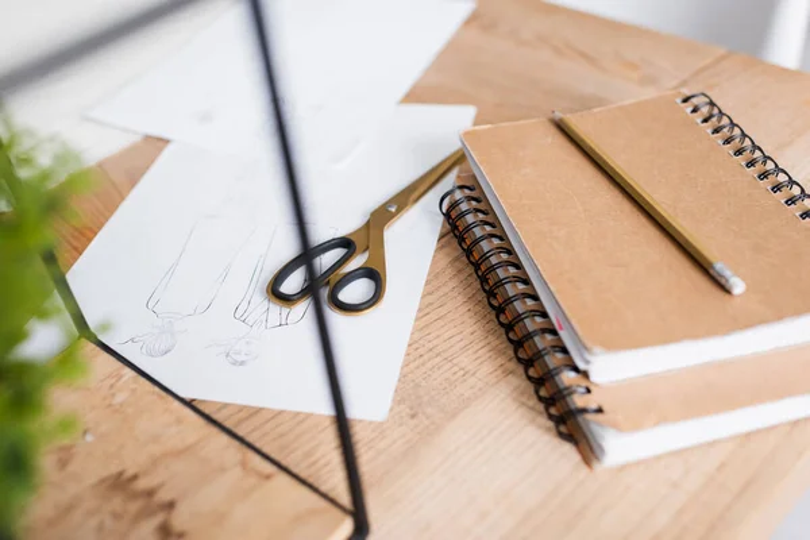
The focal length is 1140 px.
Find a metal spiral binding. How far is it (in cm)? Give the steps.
Position in the image: (515, 305)
Opposite edges: (455, 186), (574, 440)
Span in the image = √((574 - 455)² + (440 - 186)²) = 280 px
True span ≈ 17.7 cm
Distance from the camera = focal length × true span / span in the image = 1140 × 17.7 / 280 = 72.1 cm
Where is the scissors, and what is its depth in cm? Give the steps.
Position in the image: (357, 249)
Opposite edges: (285, 307), (463, 155)
Span in the image = √((463 - 285)² + (307 - 155)²) = 234 px
True span ≈ 16.0 cm
Distance from the camera = focal length × true span / span in the image = 1140 × 16.0 / 234 = 77.9 cm
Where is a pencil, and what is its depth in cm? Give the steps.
Position in the image: (656, 211)
Opposite edges: (554, 112), (741, 293)
Span in the image = √((741 - 554)² + (293 - 112)²) = 260 px
True span ≈ 16.2 cm
Distance from the camera = focal length × true span / span in the image = 1140 × 16.2 / 260 = 71.0 cm
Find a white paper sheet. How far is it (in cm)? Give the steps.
Position in the image: (238, 247)
Opposite edges: (92, 324), (440, 219)
Span in the image = √((440 - 92)² + (324 - 219)²) = 363 px
True span ≈ 24.9 cm
Distance from the camera = focal length × true span / span in the image = 1140 × 24.9 / 363 = 78.2 cm
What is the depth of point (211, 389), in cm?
70.6
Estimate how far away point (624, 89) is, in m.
0.955
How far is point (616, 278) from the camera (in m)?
0.694
